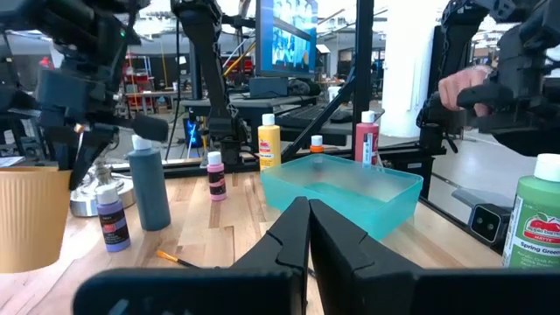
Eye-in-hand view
Input: How far forward, along the gripper's axis, is the yellow cup at [33, 186] from the tips of the jaws?
Output: roughly 0.162 m
Input: how far is the hand from the purple bottle at [109, 204] at the finger tips
Output: roughly 0.412 m
Input: How far do I shift left or right to line up with the yellow cup at [33, 186]?
Output: 0.265 m left
